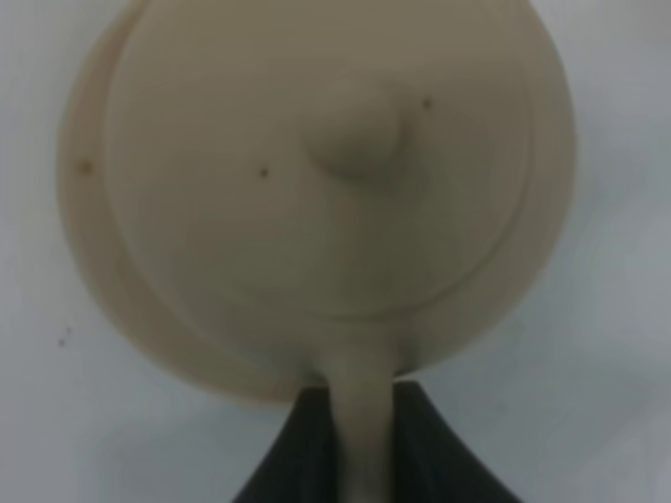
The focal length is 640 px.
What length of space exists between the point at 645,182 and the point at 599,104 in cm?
2.7

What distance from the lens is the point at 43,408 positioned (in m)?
0.156

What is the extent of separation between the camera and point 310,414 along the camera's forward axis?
4.05 inches

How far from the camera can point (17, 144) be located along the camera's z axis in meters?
0.153

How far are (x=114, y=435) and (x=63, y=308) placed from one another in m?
0.034

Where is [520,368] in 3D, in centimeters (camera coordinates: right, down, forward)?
(5.2, 3.3, 18.4)

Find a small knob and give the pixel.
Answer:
(356, 130)

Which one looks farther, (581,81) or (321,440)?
(581,81)

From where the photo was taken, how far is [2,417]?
0.154 meters

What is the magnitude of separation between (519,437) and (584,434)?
2.1 cm

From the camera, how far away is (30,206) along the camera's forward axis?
0.506 ft

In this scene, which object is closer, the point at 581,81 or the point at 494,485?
the point at 494,485

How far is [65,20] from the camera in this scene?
0.153m

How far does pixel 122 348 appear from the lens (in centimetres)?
16.0

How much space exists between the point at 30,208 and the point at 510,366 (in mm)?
133

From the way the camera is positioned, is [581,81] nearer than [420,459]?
No

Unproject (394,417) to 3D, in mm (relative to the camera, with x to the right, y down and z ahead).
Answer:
(9, 27, 104)

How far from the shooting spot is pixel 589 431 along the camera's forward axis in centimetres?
18.9
